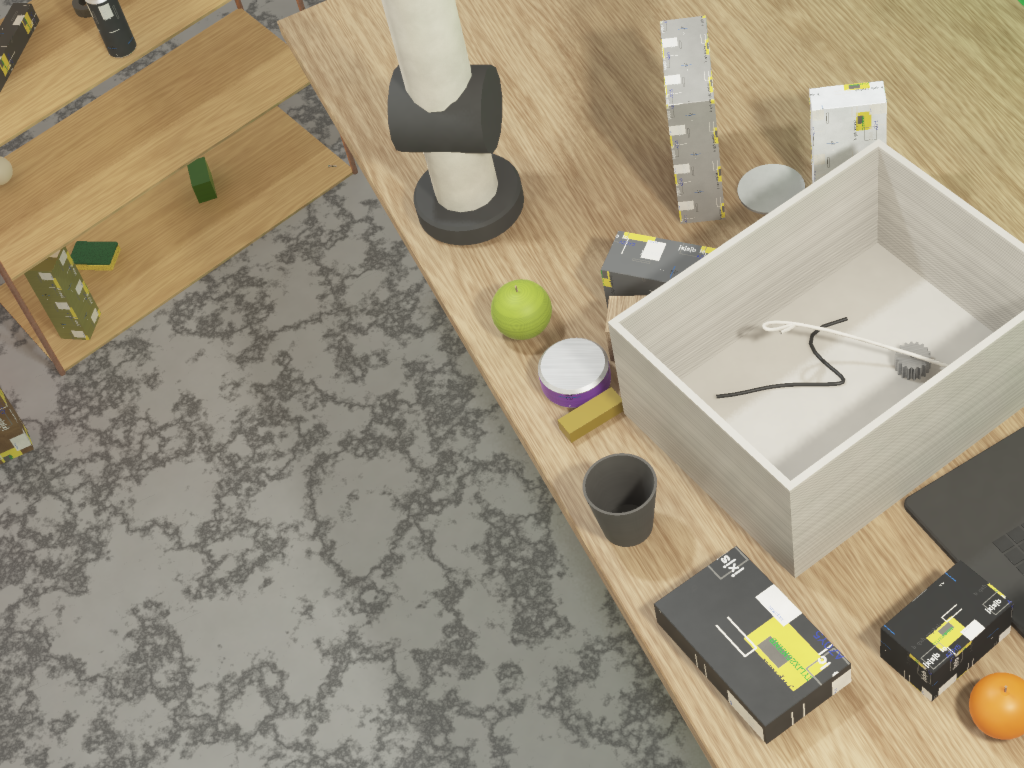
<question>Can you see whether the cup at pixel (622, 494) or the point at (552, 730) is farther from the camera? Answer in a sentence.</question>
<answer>Of the pair the cup at pixel (622, 494) and the point at (552, 730), the one farther out is the point at (552, 730).</answer>
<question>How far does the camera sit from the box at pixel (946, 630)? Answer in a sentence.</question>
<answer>As far as I can tell, the box at pixel (946, 630) is 1.75 meters from the camera.</answer>
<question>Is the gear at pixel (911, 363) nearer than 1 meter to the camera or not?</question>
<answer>no</answer>
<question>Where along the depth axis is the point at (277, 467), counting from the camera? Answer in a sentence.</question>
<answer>The point at (277, 467) sits 3.25 meters from the camera.</answer>
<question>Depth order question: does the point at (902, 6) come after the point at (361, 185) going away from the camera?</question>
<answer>no</answer>
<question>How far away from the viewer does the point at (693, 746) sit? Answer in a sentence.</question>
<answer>Relative to the camera, the point at (693, 746) sits at a depth of 2.78 meters.</answer>
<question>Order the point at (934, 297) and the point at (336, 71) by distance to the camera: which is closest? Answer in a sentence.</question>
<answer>Of the point at (336, 71) and the point at (934, 297), the one nearer the lens is the point at (934, 297).</answer>
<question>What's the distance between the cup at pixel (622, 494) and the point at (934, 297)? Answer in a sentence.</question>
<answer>The estimated distance from the point at (934, 297) to the cup at pixel (622, 494) is 0.46 meters.</answer>
